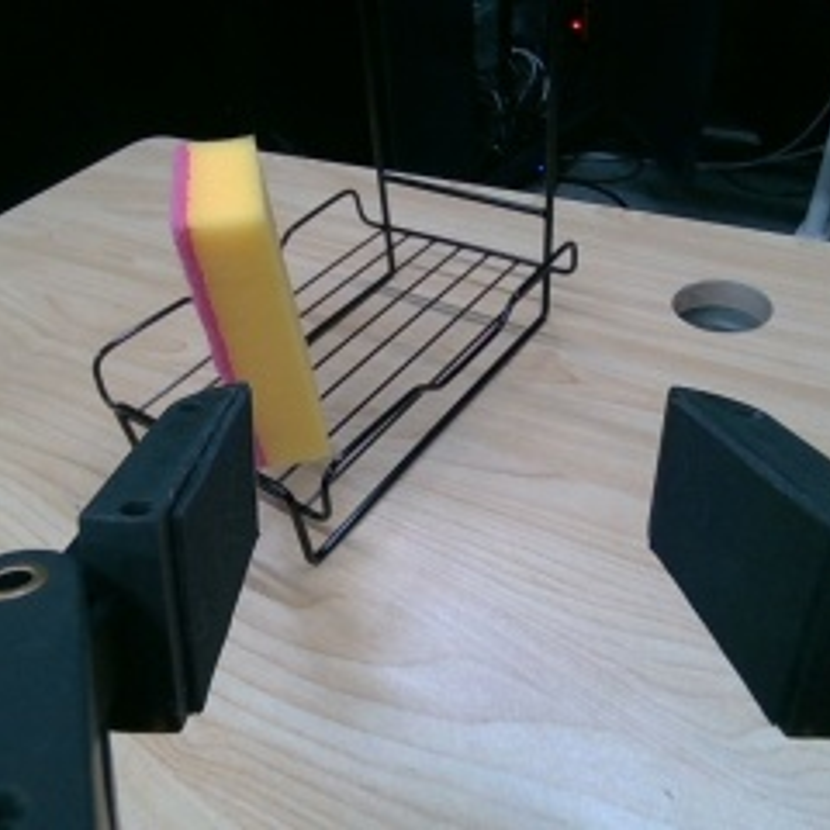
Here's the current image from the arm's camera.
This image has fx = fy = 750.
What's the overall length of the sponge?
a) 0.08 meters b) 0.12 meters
b
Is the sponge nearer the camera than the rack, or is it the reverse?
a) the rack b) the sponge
b
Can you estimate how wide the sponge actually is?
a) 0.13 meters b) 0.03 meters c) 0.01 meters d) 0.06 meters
b
